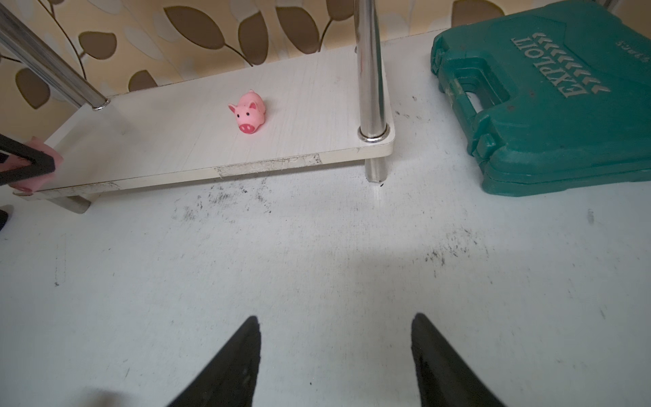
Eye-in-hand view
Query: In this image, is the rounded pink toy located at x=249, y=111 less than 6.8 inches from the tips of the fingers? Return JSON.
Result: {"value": false}
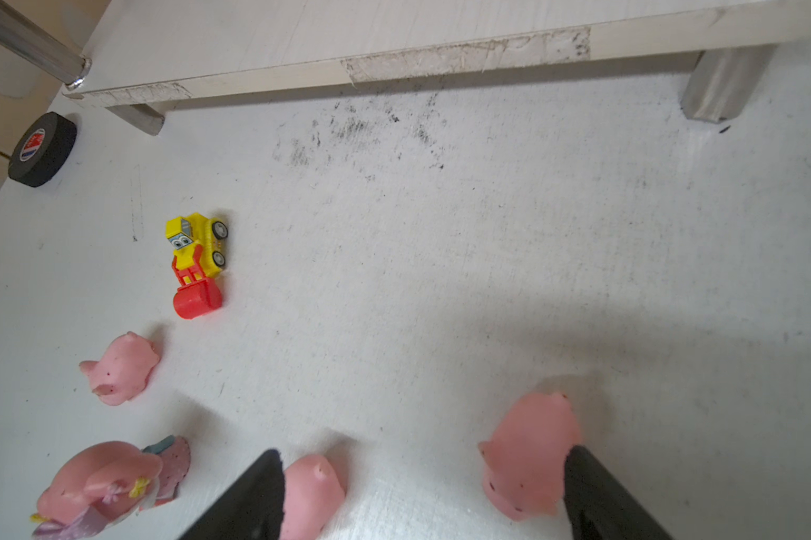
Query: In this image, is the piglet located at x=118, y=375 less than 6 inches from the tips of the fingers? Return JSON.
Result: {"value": false}
